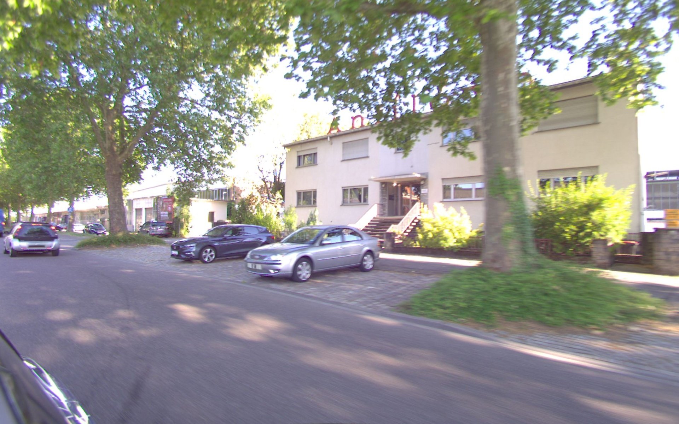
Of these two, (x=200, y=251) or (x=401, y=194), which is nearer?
(x=200, y=251)

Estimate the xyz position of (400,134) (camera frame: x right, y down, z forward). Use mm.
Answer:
(2654, -2982, 14227)

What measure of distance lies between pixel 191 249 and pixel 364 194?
62.3 feet

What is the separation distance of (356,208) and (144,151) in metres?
15.0

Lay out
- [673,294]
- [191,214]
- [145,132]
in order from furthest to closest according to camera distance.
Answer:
[191,214], [145,132], [673,294]

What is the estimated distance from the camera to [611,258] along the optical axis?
11.4m

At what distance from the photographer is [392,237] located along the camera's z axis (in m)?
17.0

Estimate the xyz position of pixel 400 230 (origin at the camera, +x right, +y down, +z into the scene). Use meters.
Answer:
(3.32, 0.96, 17.69)

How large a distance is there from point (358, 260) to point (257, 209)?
14.7 m

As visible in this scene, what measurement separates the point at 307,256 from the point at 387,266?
341 centimetres

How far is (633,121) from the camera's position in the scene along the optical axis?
1500 cm

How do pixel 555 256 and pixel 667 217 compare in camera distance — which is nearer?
pixel 555 256

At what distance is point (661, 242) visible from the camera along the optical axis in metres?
12.3

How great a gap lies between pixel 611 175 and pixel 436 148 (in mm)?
8500

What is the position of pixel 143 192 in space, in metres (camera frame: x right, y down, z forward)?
(-35.05, -3.37, 64.76)

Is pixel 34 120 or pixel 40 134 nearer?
pixel 40 134

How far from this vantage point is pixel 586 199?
1211 cm

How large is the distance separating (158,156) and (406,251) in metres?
17.2

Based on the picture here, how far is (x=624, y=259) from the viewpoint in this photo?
13.6 metres

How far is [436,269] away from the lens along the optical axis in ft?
35.2

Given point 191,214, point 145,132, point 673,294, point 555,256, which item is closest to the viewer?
point 555,256

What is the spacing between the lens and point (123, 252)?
1691 cm

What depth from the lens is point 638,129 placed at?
14.9 m
